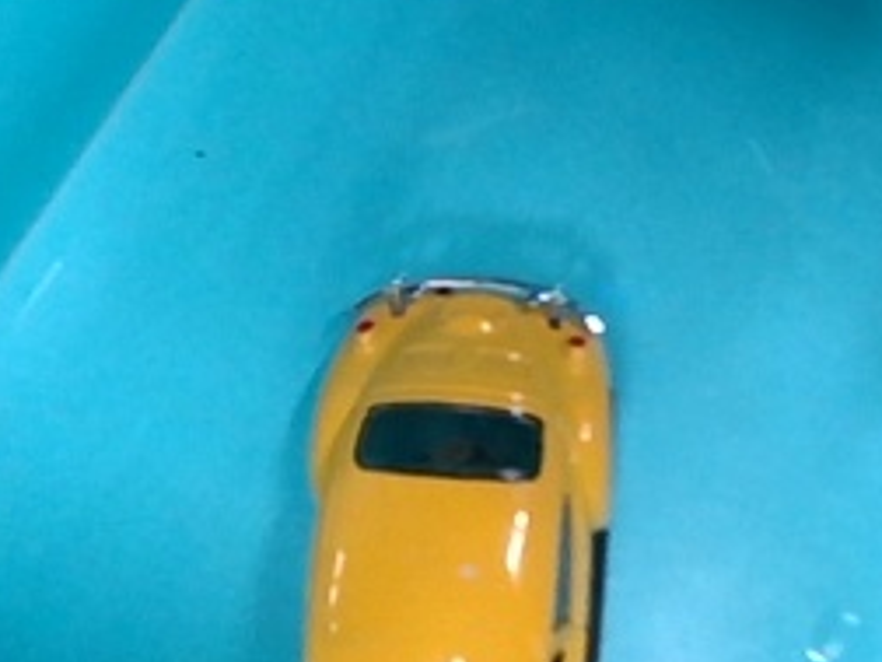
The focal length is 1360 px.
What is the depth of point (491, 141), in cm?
22.6
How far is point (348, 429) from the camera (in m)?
0.20
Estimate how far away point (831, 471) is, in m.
0.23
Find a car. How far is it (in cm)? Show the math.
Pixel: (456, 621)
Edges: (305, 618), (598, 642)
Size in pixels = sqrt((598 - 305)^2 + (642 - 618)^2) = 294 px
True size ≈ 4.4 cm
Distance from the camera = focal length * true size / size in pixels = 1360 * 4.4 / 294 = 20.4 cm
